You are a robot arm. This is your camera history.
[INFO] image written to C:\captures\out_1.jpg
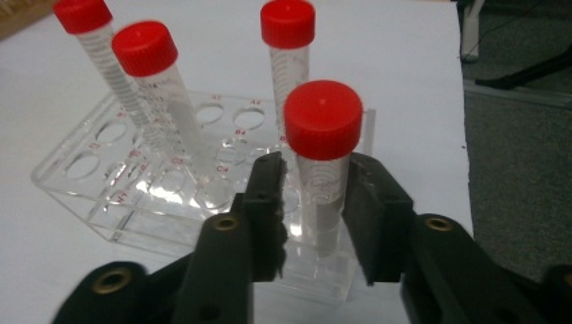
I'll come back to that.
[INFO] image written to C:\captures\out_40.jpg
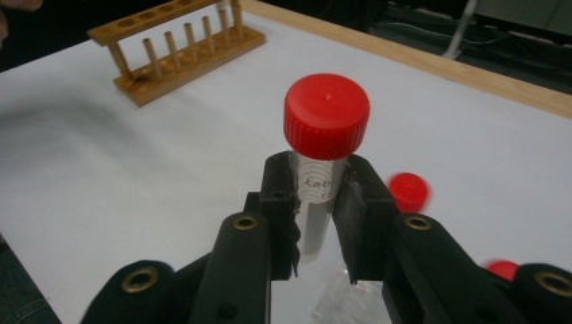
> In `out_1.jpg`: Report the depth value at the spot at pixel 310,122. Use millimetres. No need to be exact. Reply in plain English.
60 mm from the camera.
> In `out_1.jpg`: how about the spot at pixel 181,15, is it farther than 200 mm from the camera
Yes
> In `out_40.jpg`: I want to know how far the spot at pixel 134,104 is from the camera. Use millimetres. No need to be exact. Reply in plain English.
It's 398 mm away.
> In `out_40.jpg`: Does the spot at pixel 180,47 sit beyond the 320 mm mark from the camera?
Yes
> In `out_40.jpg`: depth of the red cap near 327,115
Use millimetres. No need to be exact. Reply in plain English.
Maybe 62 mm.
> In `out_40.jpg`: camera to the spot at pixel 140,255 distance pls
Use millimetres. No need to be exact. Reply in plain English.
Roughly 254 mm from the viewpoint.
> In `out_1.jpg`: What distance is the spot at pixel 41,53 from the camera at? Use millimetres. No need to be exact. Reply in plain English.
Its depth is about 354 mm.
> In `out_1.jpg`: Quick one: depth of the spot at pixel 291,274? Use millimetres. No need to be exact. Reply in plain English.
Roughly 171 mm from the viewpoint.
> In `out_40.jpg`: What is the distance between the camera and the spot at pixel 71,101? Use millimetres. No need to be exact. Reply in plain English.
It's roughly 404 mm from the lens.
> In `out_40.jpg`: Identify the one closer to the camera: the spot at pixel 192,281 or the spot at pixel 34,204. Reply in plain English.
That's the spot at pixel 192,281.
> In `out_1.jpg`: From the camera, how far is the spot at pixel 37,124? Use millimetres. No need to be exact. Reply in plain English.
273 mm, roughly.
